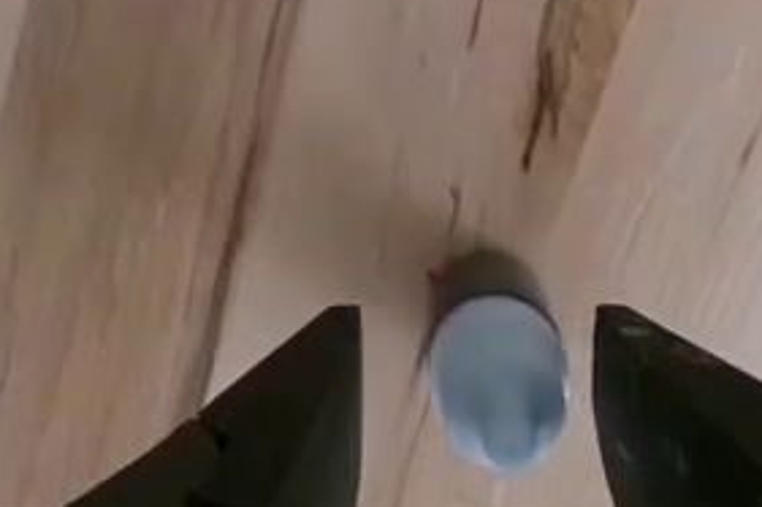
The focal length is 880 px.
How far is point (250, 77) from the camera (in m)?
0.135
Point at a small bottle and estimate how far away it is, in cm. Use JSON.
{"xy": [492, 351], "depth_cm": 10.8}
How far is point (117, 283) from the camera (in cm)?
14.1
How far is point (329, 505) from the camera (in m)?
0.082
